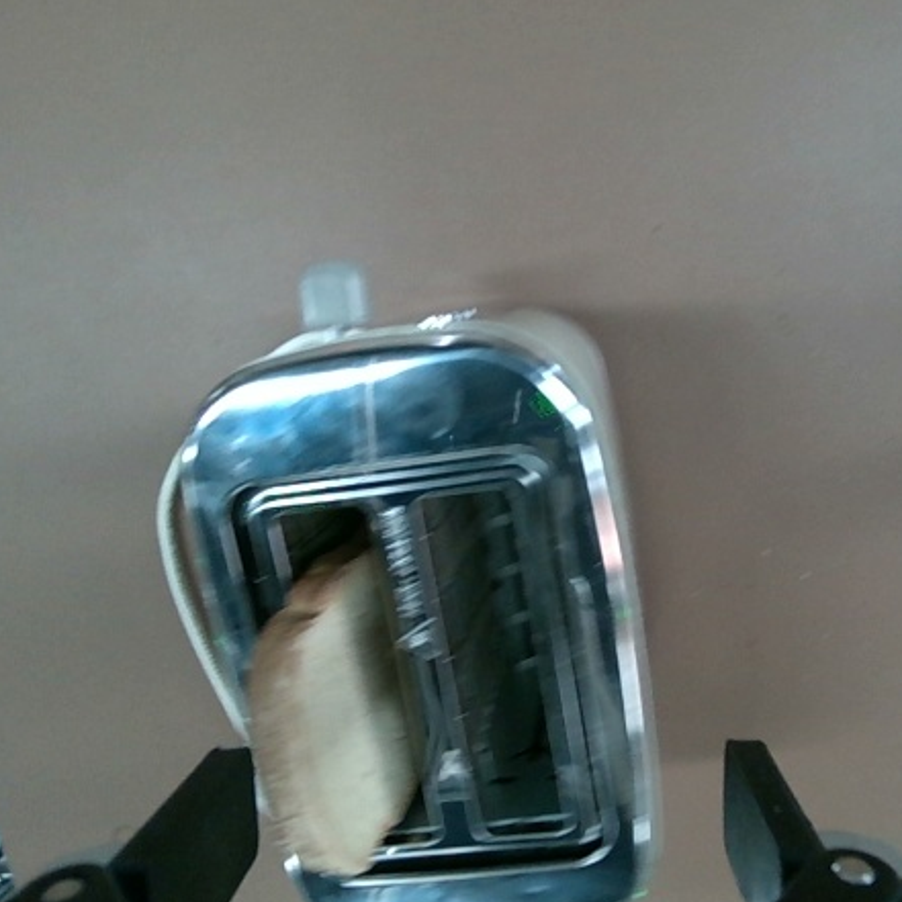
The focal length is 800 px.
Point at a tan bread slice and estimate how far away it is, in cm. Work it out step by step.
Location: (330, 745)
Edges: (300, 578), (355, 872)
Size in pixels = sqrt((355 - 300)^2 + (872 - 578)^2) = 299 px
Real size: about 10.4 cm
Depth = focal length * real size / size in pixels = 800 * 10.4 / 299 = 27.8 cm
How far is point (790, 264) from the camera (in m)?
0.42
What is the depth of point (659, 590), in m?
0.47
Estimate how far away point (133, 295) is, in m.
0.45
